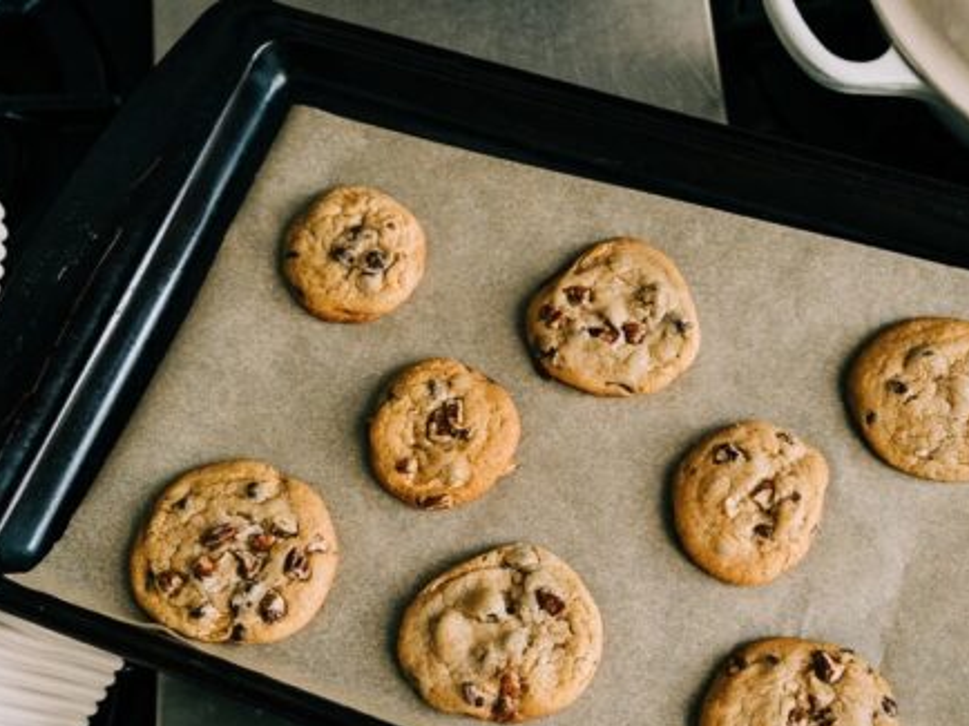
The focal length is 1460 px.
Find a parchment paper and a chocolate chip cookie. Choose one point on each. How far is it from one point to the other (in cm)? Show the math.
Parchment paper: pixel (617, 501), depth ~ 58.5 cm
Chocolate chip cookie: pixel (503, 637), depth ~ 55.9 cm
Offset in the image plane ~ 6.9 cm
Depth offset = 58.5 - 55.9 = 2.6 cm
Distance = sqrt(offset in the image plane**2 + depth offset**2) = sqrt(6.9**2 + 2.6**2) = 7.4 cm
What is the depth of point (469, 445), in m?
0.578
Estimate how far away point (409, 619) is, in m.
0.569
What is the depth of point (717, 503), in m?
0.565
